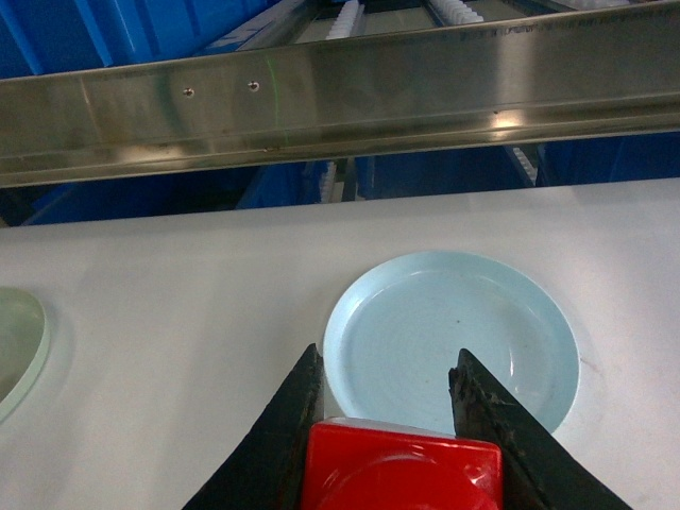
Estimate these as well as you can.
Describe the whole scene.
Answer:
A robot gripper is seen over a pale work surface with a round light blue plate and part of a pale green dish at the left edge. Behind the surface runs a shiny metal rail or beam, with blue containers and white roller-like parts around it.
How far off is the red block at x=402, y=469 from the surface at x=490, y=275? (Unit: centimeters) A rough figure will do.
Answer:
32
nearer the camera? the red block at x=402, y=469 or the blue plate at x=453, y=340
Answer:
red block
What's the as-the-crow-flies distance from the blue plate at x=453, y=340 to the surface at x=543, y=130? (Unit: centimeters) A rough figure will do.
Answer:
20
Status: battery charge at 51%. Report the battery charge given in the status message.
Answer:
The battery charge is 51%.
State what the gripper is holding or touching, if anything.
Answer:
The gripper appears to be holding a glossy red object between its black fingers.
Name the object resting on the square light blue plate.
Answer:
The light blue plate is round, not square, and nothing is clearly resting on it.
